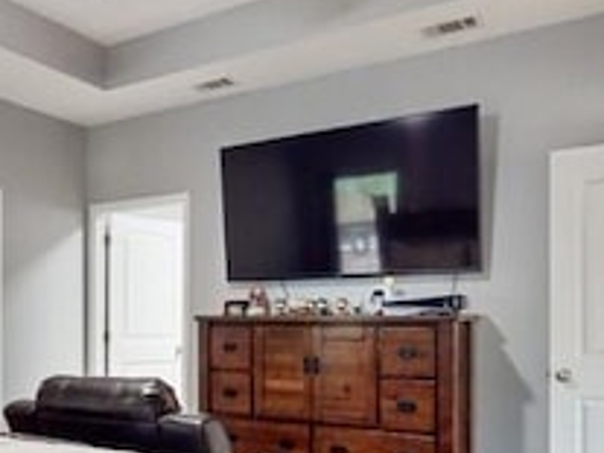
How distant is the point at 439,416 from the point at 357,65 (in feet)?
6.90

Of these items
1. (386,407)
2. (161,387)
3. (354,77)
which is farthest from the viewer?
(354,77)

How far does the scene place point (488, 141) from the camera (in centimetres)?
448

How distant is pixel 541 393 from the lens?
420cm

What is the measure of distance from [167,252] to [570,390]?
3.31 m

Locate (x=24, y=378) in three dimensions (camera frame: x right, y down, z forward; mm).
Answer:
(-1917, 1043, 4876)

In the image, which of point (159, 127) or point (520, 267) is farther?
point (159, 127)

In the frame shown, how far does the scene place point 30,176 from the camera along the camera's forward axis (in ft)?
16.6

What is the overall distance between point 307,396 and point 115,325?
2007mm

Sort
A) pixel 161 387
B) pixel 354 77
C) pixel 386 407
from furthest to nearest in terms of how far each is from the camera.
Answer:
pixel 354 77
pixel 386 407
pixel 161 387

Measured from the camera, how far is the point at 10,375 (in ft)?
15.6

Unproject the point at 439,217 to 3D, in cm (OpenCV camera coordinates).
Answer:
(68, -2, 440)

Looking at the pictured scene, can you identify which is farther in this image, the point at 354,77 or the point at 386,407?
the point at 354,77

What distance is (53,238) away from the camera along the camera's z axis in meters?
5.24

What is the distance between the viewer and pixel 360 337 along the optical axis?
13.4 ft

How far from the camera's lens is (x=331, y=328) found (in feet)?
13.6

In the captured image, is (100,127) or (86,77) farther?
(100,127)

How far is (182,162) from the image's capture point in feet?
17.3

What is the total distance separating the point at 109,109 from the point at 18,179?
806mm

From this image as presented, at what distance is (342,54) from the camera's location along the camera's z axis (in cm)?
457

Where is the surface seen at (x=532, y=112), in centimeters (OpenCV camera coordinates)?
(111, -56, 443)

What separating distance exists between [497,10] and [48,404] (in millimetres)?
2911

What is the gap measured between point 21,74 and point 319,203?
6.38 feet
